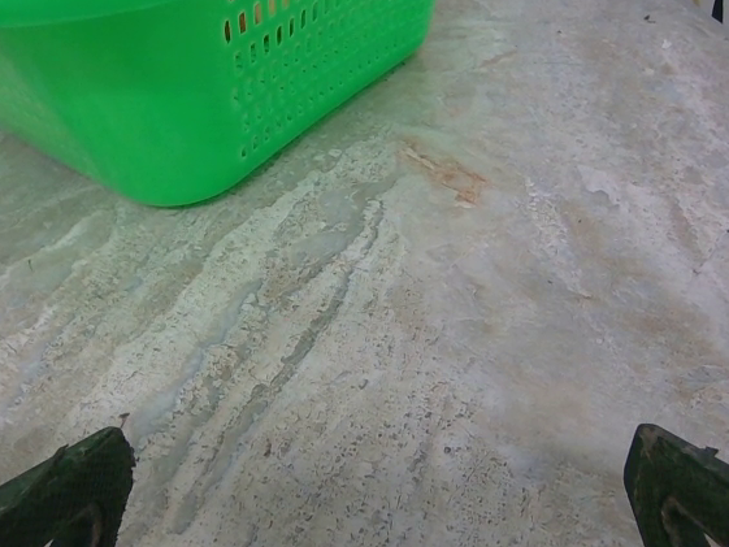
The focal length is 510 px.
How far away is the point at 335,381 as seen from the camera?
14.9cm

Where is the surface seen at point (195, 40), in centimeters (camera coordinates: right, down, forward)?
(-4.9, -6.8, 14.7)

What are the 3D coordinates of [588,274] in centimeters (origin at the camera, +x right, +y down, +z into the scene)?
(7.6, 0.0, 17.1)

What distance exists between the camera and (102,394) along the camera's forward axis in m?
0.151

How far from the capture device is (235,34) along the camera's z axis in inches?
6.23

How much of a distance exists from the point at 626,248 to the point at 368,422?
0.364 feet

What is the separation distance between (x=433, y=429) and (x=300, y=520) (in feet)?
0.134

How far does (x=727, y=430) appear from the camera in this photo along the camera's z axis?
0.132 m

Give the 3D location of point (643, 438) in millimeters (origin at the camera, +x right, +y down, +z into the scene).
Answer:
(49, 29, 89)

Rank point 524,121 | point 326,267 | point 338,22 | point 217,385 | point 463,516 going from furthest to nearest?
1. point 524,121
2. point 338,22
3. point 326,267
4. point 217,385
5. point 463,516

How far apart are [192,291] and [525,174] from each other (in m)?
0.139

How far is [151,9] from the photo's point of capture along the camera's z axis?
0.428ft

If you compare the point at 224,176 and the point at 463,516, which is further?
the point at 224,176

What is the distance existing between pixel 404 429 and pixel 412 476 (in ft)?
0.042

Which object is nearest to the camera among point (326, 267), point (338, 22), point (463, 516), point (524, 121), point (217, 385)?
point (463, 516)

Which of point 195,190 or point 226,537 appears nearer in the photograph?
point 226,537

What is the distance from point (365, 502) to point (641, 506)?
0.206ft

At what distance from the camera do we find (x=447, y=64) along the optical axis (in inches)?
11.01

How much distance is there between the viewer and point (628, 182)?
202 millimetres

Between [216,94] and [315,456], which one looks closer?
[315,456]

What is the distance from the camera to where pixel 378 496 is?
0.126 metres

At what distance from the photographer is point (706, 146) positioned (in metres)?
0.216

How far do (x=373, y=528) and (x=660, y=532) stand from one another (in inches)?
2.48
